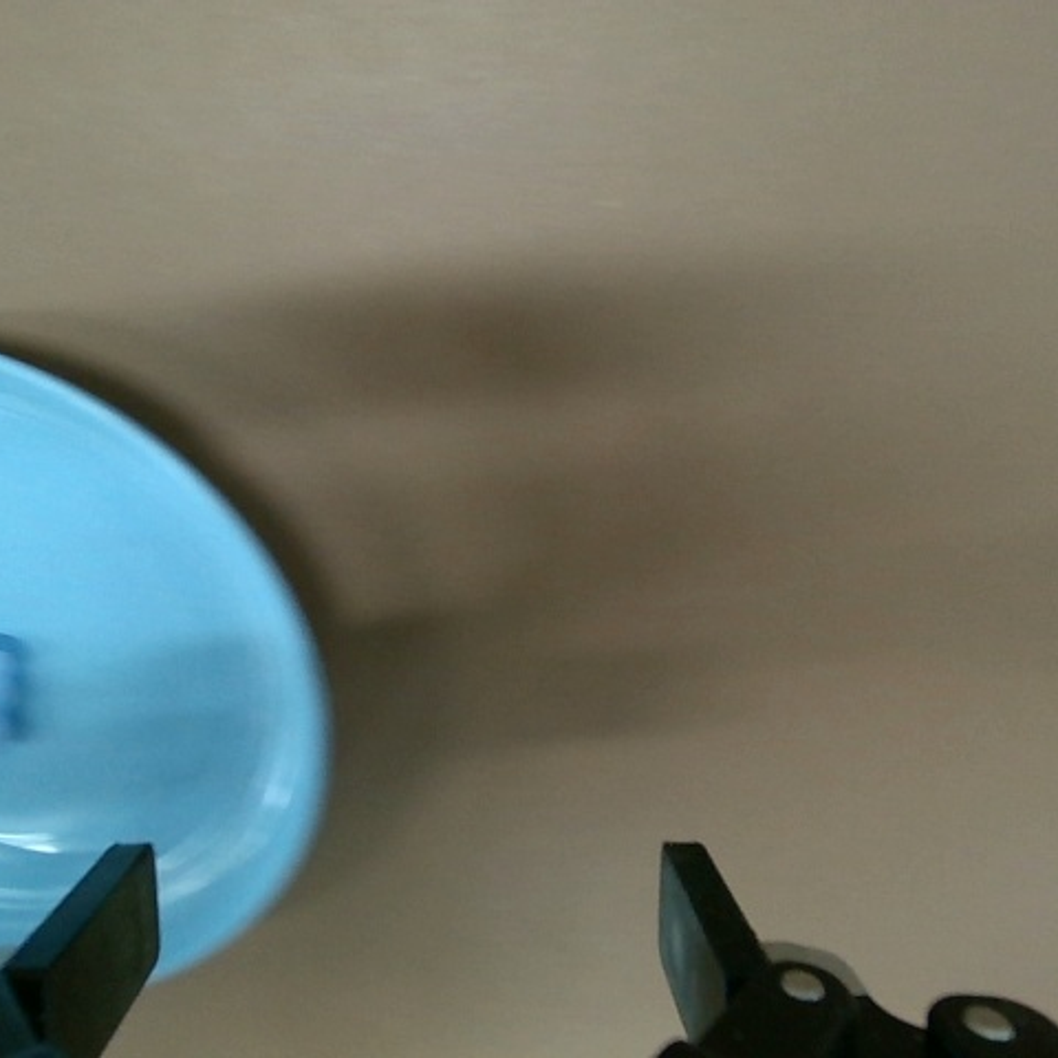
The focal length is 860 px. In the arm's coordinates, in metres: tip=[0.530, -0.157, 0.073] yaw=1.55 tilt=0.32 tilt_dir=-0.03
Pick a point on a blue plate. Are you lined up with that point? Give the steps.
Blue plate: at (34, 655)
Going straight down, the gripper lands at: (428, 647)
Gap right in the image ≈ -0.108 m
Gap up in the image ≈ 0.003 m
Image right, in the arm's axes = (cos(yaw), sin(yaw)) = (cos(1.55), sin(1.55)) = (0.021, 1.000)
Image up, in the arm's axes = (-sin(yaw), cos(yaw)) = (-1.000, 0.021)
Move = gap right × image right + gap up × image up = -0.108 × (0.021, 1.000) + 0.003 × (-1.000, 0.021) = (-0.005, -0.108) m
New position = tip + move = (0.530, -0.157) + (-0.005, -0.108) = (0.525, -0.265) m
Distance to move = √((-0.005)² + (-0.108)²) = 0.108 m
Lined up (within 0.02 m)? 0.108 ≥ 0.02, so no
